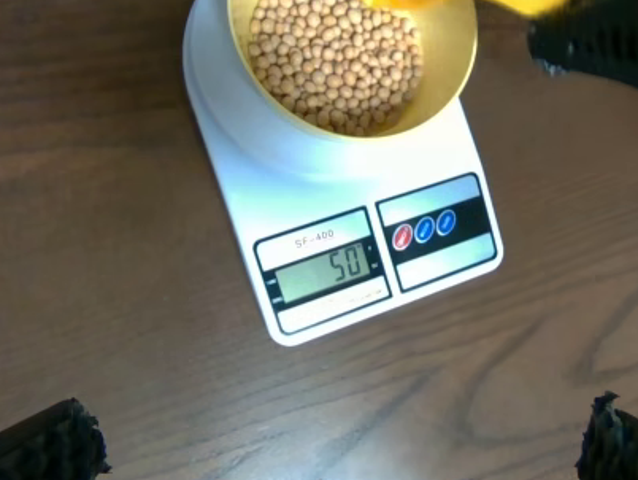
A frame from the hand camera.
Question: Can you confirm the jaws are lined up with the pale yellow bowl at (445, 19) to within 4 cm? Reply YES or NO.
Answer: NO.

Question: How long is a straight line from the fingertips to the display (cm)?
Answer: 19.9

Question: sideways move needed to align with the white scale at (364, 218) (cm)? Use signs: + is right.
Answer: +1.1

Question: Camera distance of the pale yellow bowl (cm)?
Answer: 26.5

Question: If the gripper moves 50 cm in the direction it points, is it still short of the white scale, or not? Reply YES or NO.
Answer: NO.

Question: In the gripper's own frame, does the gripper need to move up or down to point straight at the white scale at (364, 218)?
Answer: down

